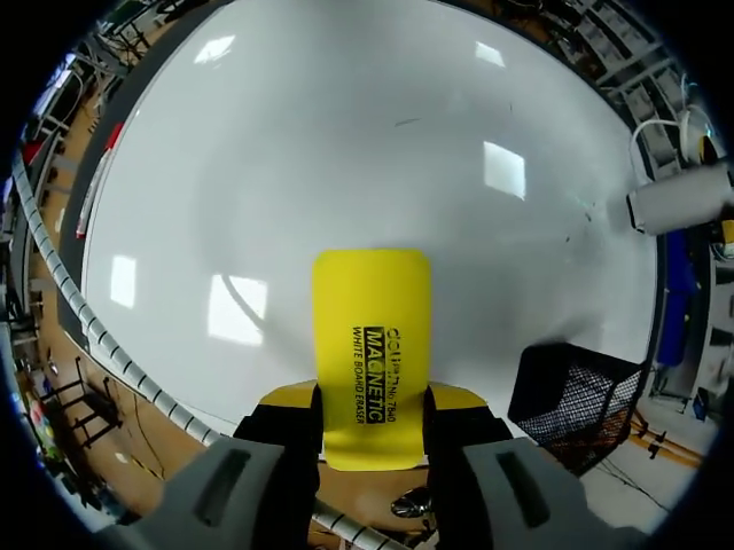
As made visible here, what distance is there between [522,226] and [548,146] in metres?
0.114

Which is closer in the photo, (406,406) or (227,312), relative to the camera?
(406,406)

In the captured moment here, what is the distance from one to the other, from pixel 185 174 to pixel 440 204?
20.7cm

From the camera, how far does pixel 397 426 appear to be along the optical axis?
3.47 inches

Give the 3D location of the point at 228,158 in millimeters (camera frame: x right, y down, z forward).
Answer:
(-111, -94, 145)

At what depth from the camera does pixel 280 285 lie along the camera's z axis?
0.151 m

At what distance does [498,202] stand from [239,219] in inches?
7.67

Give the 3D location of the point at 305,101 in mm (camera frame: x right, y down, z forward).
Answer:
(-54, -145, 150)

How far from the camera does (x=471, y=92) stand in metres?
0.165

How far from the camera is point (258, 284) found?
149 mm

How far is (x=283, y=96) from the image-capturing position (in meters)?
0.148

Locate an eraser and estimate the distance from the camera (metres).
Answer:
(373, 345), 0.090 metres

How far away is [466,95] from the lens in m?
0.164

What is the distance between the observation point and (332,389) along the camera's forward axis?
0.089 metres

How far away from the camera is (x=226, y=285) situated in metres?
0.146

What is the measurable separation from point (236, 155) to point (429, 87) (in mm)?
173

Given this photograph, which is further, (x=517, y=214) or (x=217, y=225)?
(x=517, y=214)

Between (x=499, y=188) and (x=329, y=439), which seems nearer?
(x=329, y=439)
